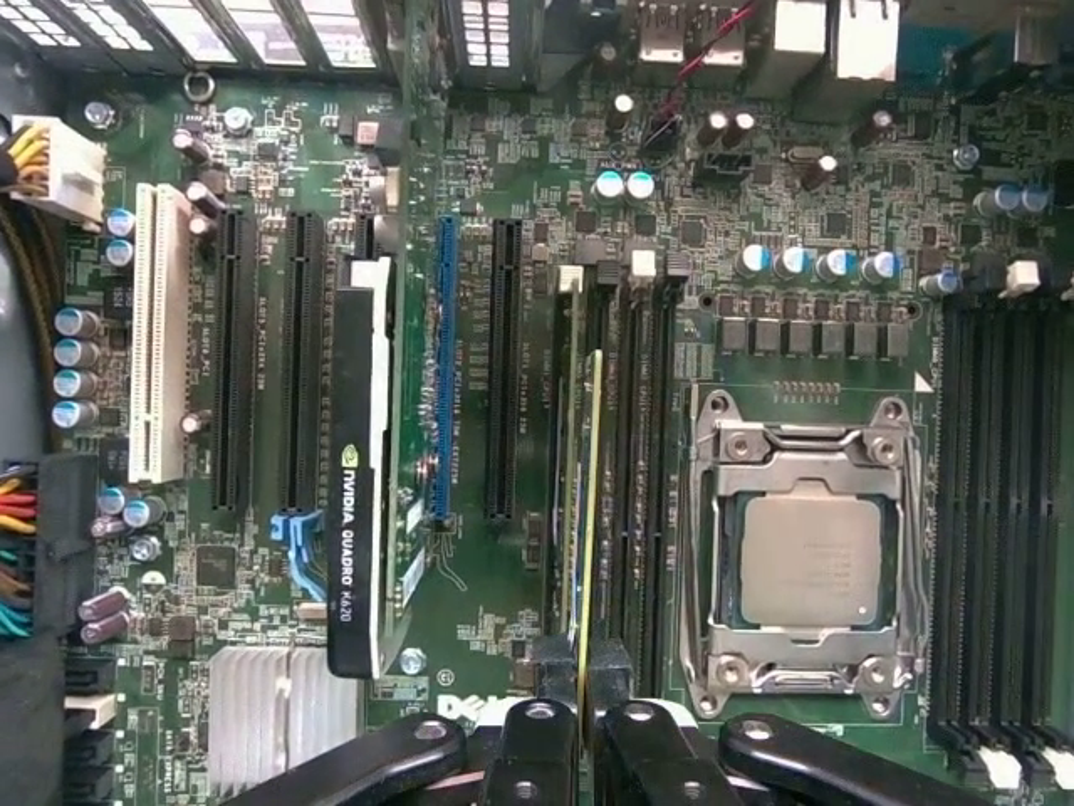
From the image, the width of the square processor socket at (x=811, y=541) is estimated at 1.7 inches.
The camera's distance to the square processor socket at (x=811, y=541) comes out to 8.0 inches.
